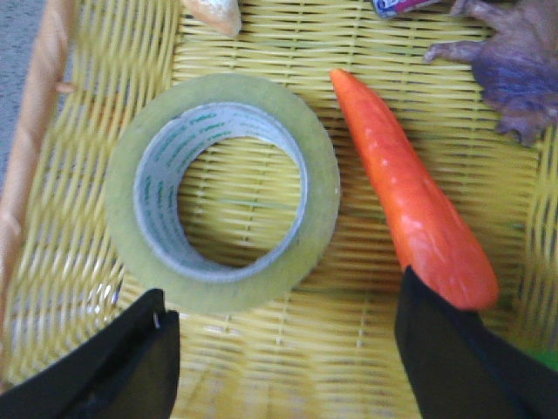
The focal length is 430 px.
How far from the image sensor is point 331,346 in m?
0.229

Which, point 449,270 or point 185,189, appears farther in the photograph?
point 185,189

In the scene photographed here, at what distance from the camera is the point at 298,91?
25.2 cm

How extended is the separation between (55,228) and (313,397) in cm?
15.0

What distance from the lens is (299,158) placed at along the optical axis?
195 millimetres

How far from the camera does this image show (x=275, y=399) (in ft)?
0.670

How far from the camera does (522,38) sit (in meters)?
0.211

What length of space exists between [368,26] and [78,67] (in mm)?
161

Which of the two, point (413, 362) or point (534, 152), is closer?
point (413, 362)

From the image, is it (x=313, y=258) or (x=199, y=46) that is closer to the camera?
(x=313, y=258)

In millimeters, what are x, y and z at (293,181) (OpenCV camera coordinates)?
(10, -10, 243)

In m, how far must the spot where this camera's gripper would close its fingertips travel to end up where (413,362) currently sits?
0.033

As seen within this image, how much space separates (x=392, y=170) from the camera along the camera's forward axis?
0.212 meters

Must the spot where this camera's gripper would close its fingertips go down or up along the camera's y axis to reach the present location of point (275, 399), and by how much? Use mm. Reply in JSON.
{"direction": "down", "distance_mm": 62}

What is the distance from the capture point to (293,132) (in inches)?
7.77

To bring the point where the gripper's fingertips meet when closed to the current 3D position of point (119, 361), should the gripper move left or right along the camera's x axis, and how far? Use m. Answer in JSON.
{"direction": "left", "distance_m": 0.032}

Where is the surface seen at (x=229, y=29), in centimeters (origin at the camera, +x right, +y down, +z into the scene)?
(-2.7, -9.7, 24.6)

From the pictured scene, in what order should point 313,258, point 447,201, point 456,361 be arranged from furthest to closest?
1. point 447,201
2. point 313,258
3. point 456,361

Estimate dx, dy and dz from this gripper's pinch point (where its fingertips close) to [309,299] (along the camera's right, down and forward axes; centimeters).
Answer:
(1.5, 2.2, 11.6)

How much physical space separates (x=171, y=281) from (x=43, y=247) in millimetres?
68

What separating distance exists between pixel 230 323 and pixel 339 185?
10.1 centimetres

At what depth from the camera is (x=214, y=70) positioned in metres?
0.257

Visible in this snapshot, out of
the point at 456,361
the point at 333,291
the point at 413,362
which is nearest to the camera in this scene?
the point at 456,361

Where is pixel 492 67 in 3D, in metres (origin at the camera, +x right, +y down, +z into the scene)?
(0.108, -0.066, 0.216)

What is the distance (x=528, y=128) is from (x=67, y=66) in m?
0.235

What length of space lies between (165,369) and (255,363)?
130 mm

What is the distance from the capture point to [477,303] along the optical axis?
0.191 meters
